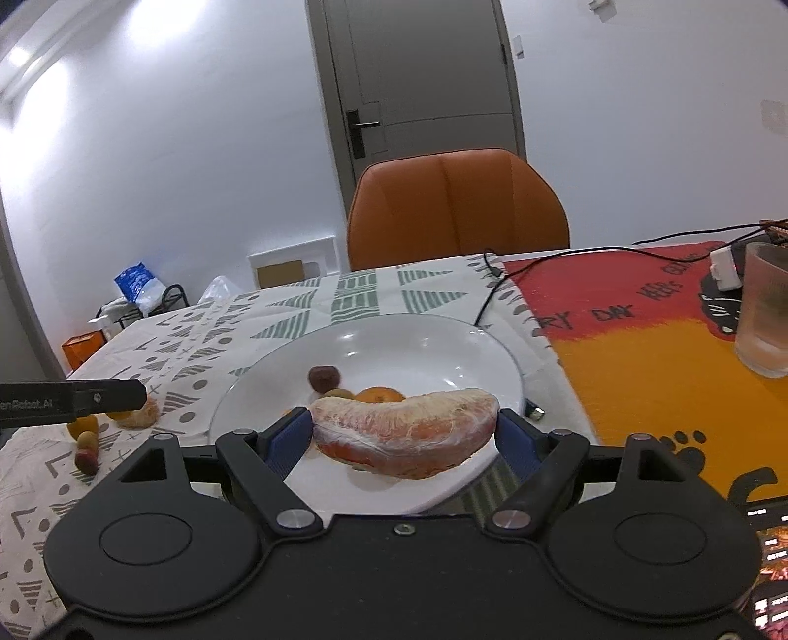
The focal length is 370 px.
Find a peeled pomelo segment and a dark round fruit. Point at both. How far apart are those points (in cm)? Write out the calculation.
Peeled pomelo segment: pixel (404, 430), depth ~ 12.1 cm
Dark round fruit: pixel (323, 377), depth ~ 27.5 cm
Gap in the image plane ~ 6.2 cm
Depth gap = 27.5 - 12.1 = 15.4 cm
Straight-line distance = sqrt(gap in the image plane**2 + depth gap**2) = sqrt(6.2**2 + 15.4**2) = 16.6 cm
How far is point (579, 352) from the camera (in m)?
0.293
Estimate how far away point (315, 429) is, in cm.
12.2
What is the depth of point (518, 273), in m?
0.465
